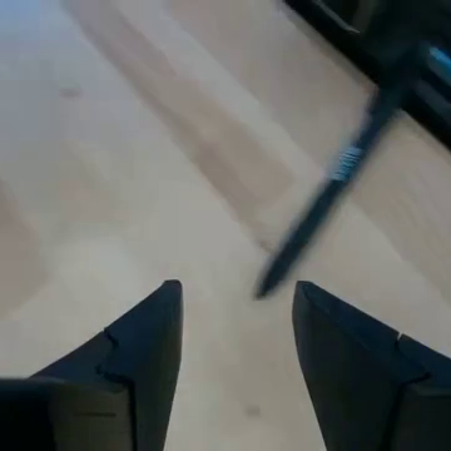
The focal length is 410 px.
Prompt: Gripper needs to face the black pen at <395, 89>. What's the shift across and up/down, in cm?
Response: Right: 8 centimetres and up: 5 centimetres.

Prompt: How far does the hand need to go straight ahead to be even with the black pen at <395, 89>, in cm?
Response: 11 centimetres.

